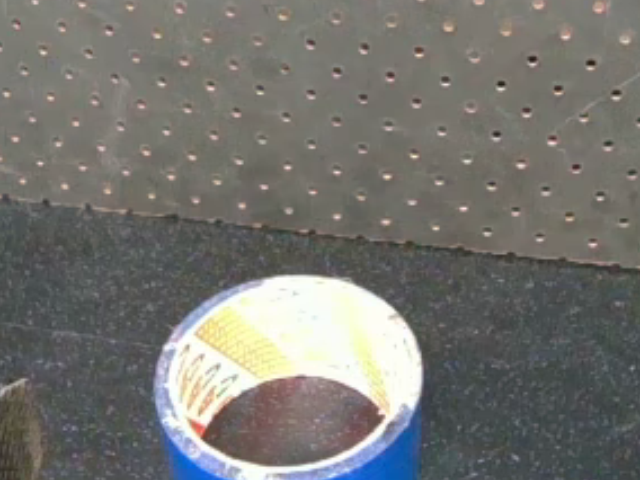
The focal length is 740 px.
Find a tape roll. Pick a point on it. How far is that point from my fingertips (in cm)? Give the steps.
Where the fingertips would meet: at (383, 387), depth ≈ 9.9 cm
Tape roll: at (291, 330), depth ≈ 28.0 cm
Ahead = object depth − fingertip depth = 28.0 − 9.9 = 18.1 cm
Right of the fingertips ≈ -3.4 cm
Down from the fingertips ≈ 3.4 cm
Total distance = √(ahead² + right² + down²) = √(18.1² + (-3.4)² + 3.4²) = 18.7 cm
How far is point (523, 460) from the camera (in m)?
0.266
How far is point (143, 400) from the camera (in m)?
0.293
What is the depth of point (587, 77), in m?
0.326
